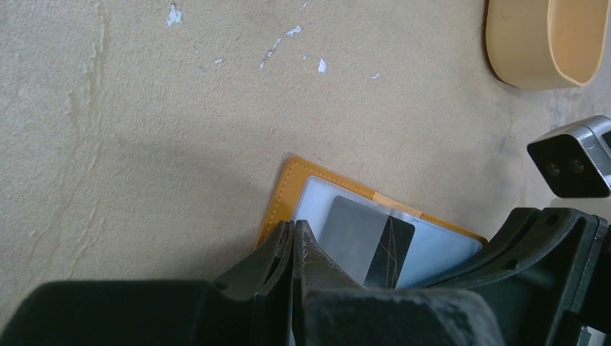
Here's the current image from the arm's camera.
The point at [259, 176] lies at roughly 14.6 cm from the camera.
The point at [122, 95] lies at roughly 11.4 cm from the camera.
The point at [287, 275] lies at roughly 8.7 cm from the camera.
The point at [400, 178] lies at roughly 19.7 cm from the camera.
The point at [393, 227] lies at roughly 18.1 cm from the camera.
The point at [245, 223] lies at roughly 14.4 cm from the camera.
